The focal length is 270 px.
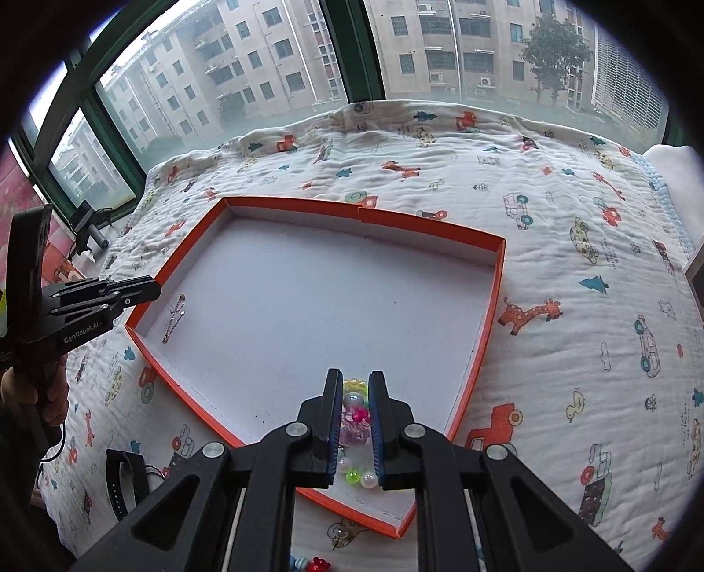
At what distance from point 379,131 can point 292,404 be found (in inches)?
13.43

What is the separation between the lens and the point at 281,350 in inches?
7.38

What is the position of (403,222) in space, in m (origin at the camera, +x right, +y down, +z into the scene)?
(0.039, -0.063, 0.200)

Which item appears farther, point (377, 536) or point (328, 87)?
point (328, 87)

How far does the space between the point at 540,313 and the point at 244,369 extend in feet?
0.716

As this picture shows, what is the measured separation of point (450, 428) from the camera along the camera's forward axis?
0.389ft

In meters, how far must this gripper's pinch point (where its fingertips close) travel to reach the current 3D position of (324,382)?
0.046

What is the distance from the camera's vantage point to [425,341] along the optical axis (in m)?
0.168

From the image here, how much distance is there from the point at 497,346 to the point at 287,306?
15.6 cm

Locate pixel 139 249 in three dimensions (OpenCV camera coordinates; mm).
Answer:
(-363, -94, 346)

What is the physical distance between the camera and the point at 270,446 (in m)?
0.065

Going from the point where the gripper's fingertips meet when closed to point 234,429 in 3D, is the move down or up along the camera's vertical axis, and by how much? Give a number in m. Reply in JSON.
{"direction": "down", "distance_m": 0.050}

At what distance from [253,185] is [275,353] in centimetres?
26.4

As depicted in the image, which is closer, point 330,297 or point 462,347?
point 462,347

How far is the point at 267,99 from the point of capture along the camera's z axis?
1.156ft

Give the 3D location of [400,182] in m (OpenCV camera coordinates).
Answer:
(0.050, -0.129, 0.263)

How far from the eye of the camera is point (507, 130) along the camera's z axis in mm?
279

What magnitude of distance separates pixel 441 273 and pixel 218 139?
1.701 ft

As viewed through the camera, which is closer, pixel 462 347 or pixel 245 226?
pixel 462 347

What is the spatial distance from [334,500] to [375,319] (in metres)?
0.118

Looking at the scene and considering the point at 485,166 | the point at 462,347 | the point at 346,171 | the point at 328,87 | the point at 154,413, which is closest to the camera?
the point at 462,347

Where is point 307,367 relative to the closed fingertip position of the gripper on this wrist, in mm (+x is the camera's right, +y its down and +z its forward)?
(-32, 6, 47)

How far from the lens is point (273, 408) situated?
165 mm

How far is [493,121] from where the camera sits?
284 mm

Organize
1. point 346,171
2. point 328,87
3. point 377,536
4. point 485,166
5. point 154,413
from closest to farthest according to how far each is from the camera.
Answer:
point 377,536 < point 154,413 < point 485,166 < point 346,171 < point 328,87

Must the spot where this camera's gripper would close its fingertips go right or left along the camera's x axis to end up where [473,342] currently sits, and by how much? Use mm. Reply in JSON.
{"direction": "right", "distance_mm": 75}

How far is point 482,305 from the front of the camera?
6.73 inches
